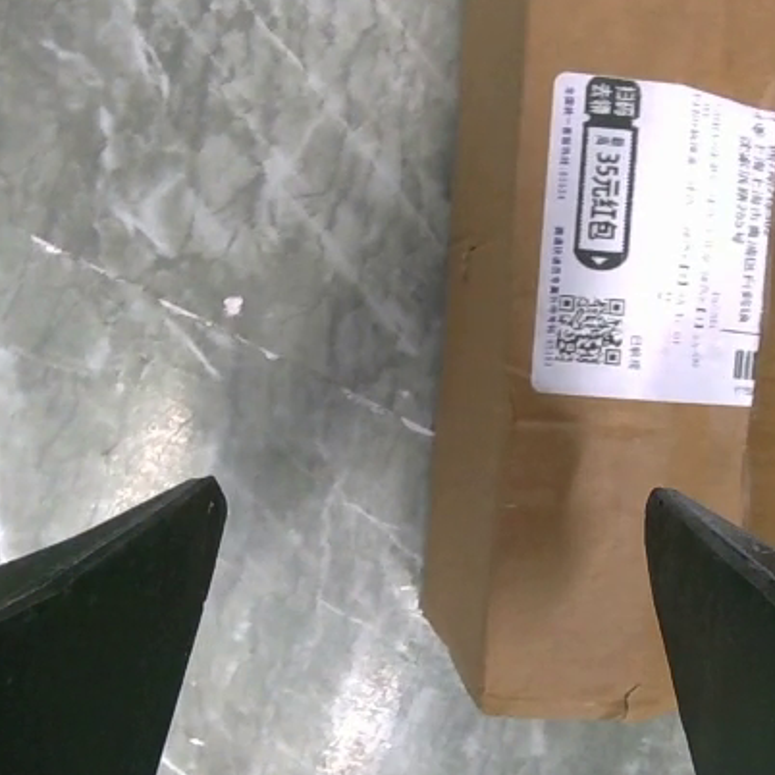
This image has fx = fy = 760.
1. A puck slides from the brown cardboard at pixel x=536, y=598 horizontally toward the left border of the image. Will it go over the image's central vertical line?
yes
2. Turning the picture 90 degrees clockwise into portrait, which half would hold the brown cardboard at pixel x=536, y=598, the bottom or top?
bottom
